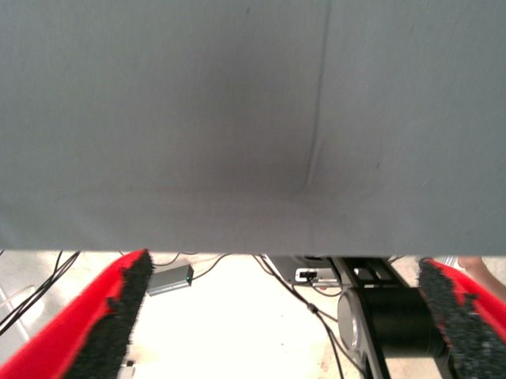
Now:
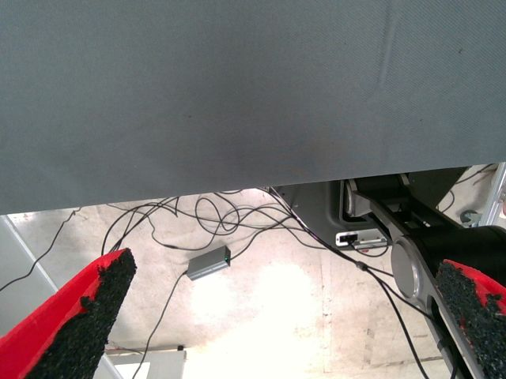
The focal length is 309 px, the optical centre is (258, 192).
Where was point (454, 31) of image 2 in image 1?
[372, 151]
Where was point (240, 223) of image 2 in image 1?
hidden
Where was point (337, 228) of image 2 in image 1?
[298, 264]
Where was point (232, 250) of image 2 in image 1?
[195, 270]
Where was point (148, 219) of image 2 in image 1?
hidden
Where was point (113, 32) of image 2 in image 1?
[64, 111]
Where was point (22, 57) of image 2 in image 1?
out of view
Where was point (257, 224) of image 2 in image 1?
hidden
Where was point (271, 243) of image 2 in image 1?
[235, 267]
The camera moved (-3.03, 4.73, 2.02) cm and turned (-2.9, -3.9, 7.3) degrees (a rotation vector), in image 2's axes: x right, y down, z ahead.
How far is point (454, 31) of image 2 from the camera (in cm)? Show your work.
In image 1: (372, 151)
Lens distortion: small
With the camera's turn undone = (372, 151) rotated by (2.9, 3.9, -7.3) degrees = (390, 118)
Shift in y = 118 - 31 = 87 px
Pixels from centre = 118 - 192 = -74 px
Depth = (focal length * move down - pixels from centre * move ahead) / shift = (309 * 4.73 - (-74) * 2.02) / 87 = (1461.57 - (-149.48)) / 87 = 1611.05 / 87 = 18.5 cm
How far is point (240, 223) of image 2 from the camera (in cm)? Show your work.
In image 1: hidden, so can't triangulate
Depth by eye ~ 144.8 cm
